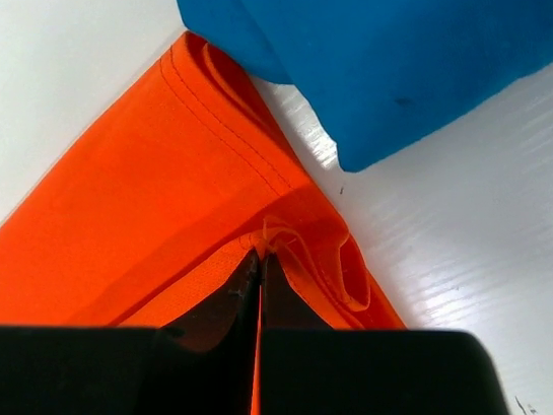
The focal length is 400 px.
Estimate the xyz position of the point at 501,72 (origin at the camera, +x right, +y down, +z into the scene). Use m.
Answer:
(0.064, -0.039, 0.113)

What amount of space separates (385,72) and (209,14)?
0.202ft

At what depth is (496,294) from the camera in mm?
156

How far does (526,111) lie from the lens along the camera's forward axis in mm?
132

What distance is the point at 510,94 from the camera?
132 millimetres

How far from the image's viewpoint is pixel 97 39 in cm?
17.8

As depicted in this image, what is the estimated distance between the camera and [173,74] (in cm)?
15.8

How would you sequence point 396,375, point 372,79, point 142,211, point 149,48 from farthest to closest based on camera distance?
point 142,211 → point 149,48 → point 372,79 → point 396,375

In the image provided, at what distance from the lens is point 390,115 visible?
0.403ft

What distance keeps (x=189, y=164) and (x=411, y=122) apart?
96 millimetres

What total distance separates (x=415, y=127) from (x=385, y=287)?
3.02 inches

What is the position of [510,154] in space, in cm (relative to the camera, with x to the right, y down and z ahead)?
(8.2, -1.8, 13.8)

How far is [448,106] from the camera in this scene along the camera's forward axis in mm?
119

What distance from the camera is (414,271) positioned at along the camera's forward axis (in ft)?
0.54

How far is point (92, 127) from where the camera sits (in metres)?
0.19

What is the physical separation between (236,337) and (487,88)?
0.10 meters

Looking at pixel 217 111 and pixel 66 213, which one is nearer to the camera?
pixel 217 111

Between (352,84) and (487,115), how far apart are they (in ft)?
0.17

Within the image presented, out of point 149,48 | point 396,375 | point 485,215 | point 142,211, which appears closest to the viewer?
point 396,375

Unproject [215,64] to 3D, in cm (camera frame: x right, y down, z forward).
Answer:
(-2.4, -5.5, 15.4)

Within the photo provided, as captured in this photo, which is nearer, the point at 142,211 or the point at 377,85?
the point at 377,85

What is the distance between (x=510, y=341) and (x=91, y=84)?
0.712 feet

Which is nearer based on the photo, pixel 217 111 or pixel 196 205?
pixel 217 111
